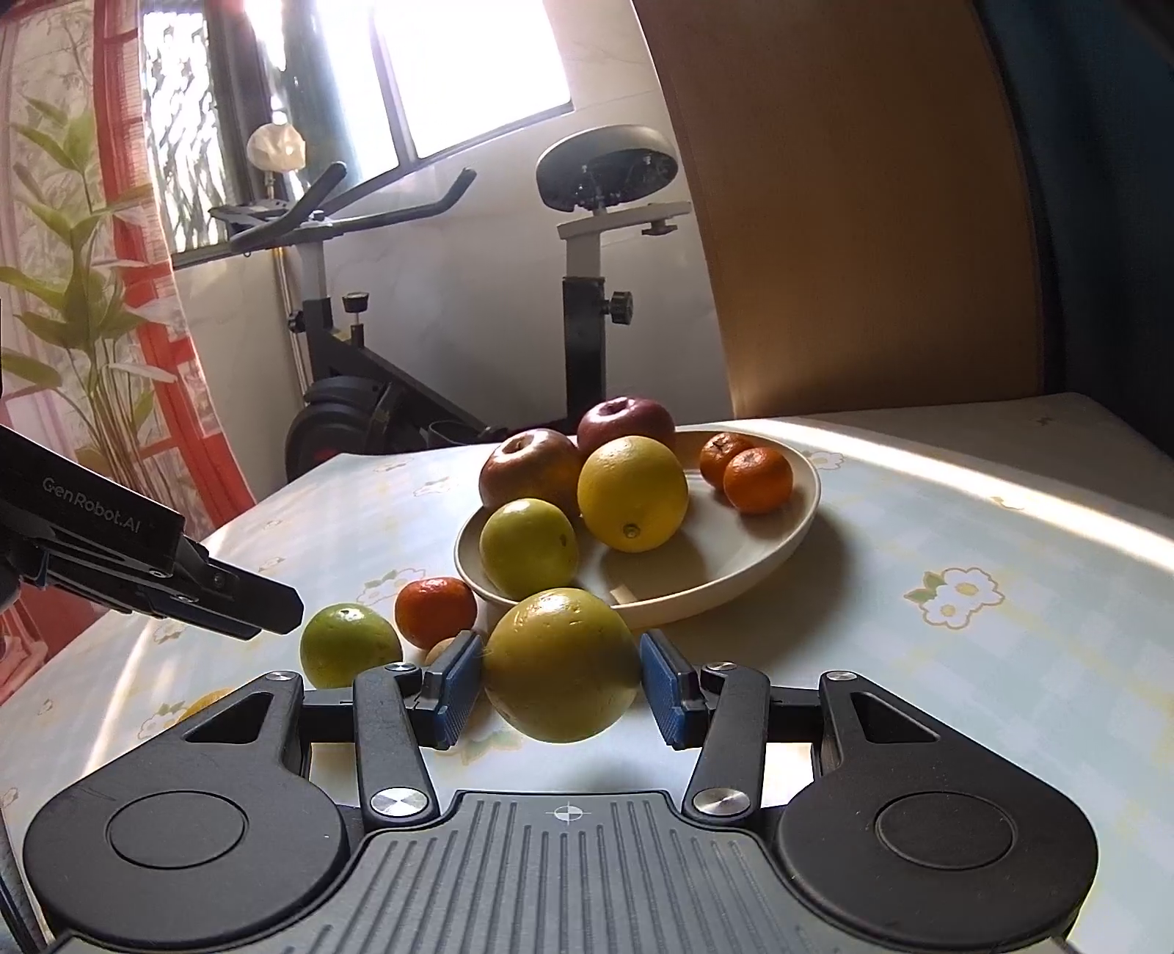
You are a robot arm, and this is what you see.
> If depth is the z coordinate along the optical axis, pointing away from the lens, is the depth of the yellow-green fruit at (560, 664) lower than that of the tangerine at (760, 478)?
Options: yes | no
yes
> Measuring how far the yellow-green fruit at (560, 664) is from the tangerine at (760, 478), with the tape's end hooked on the yellow-green fruit at (560, 664), which way does the tape run across the photo: right or left?
Options: right | left
right
> Is the tangerine at (760, 478)'s center x pixel coordinate greater than the yellow-green fruit at (560, 664)'s?
Options: yes | no
yes
